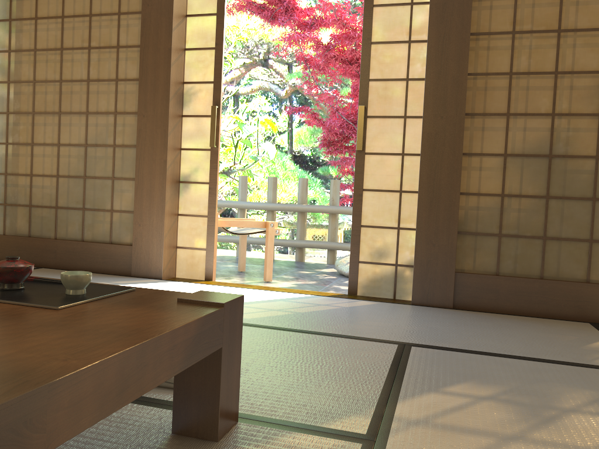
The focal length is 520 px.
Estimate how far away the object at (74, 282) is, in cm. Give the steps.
Edges: (60, 278), (91, 278)
True span ≈ 7.9 cm
Apparent span = 91 − 60 = 31 px
Distance from the camera = focal length × true span / apparent span = 520 × 7.9 / 31 = 132.5 cm
